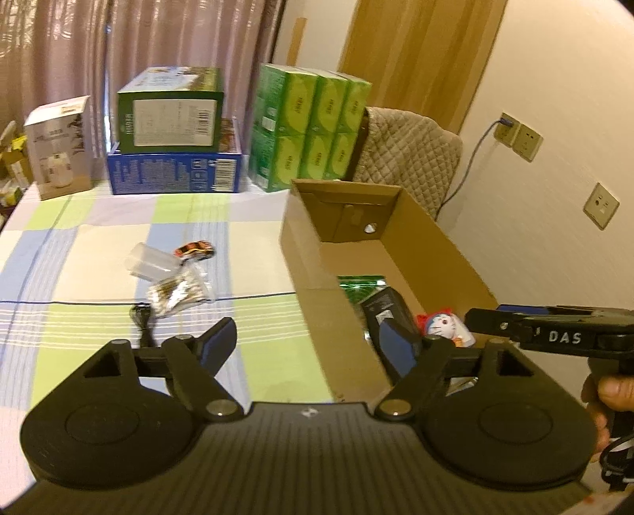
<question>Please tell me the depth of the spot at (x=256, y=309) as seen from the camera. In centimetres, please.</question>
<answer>It's 40.9 cm away.</answer>
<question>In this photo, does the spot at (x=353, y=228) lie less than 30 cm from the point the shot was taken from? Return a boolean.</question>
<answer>False</answer>
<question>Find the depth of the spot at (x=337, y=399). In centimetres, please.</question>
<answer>It's roughly 31.7 cm from the lens.</answer>
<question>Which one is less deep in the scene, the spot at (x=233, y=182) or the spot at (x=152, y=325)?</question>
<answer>The spot at (x=152, y=325), by the look of it.</answer>
